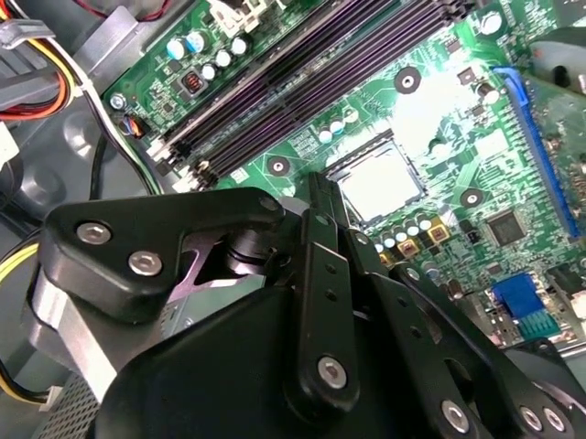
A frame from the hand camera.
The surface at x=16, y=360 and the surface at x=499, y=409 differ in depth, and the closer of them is the surface at x=499, y=409.
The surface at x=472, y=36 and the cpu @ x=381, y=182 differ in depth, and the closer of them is the surface at x=472, y=36.
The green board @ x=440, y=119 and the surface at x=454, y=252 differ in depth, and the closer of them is the green board @ x=440, y=119.
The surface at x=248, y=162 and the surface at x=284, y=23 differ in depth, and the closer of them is the surface at x=284, y=23.
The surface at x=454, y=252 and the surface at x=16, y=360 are 0.25 m apart.
